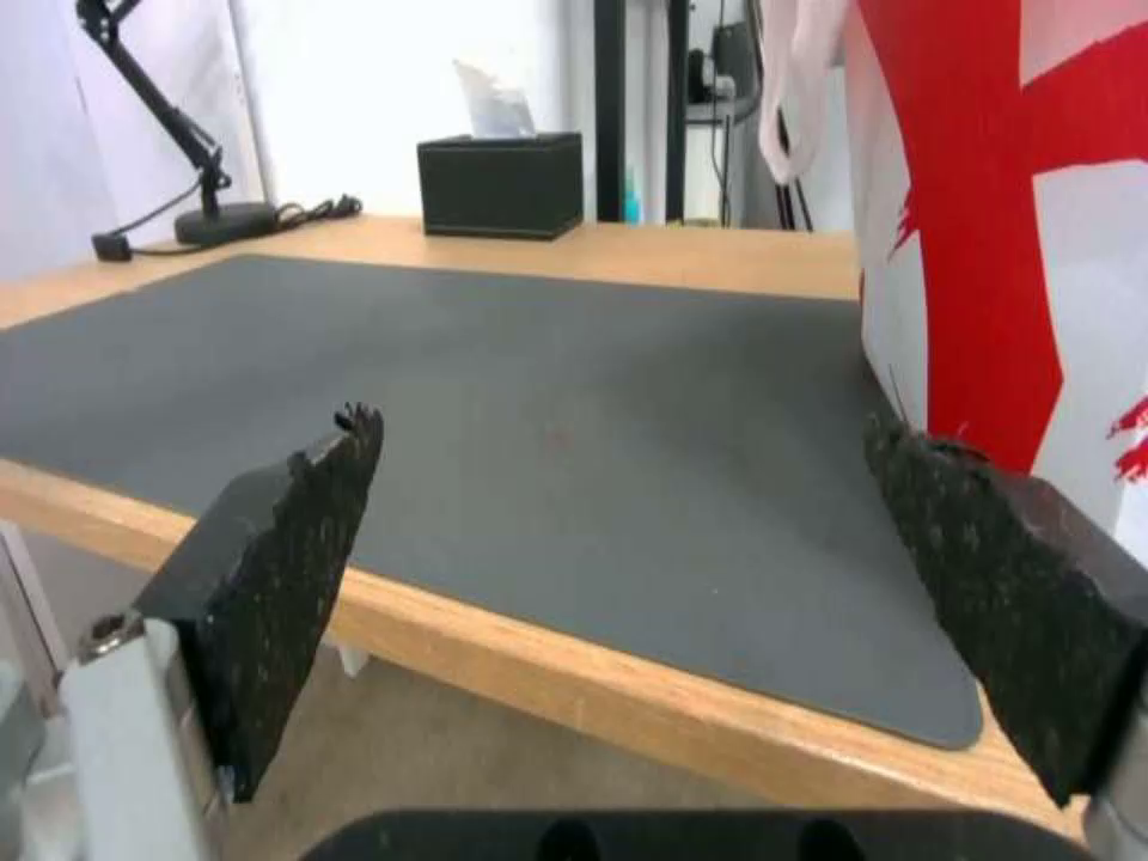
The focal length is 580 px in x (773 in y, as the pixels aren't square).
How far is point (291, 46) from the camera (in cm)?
96.6
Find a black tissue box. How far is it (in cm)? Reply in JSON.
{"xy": [508, 187], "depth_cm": 76.9}
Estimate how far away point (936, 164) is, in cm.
21.2
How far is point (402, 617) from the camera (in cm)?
27.2
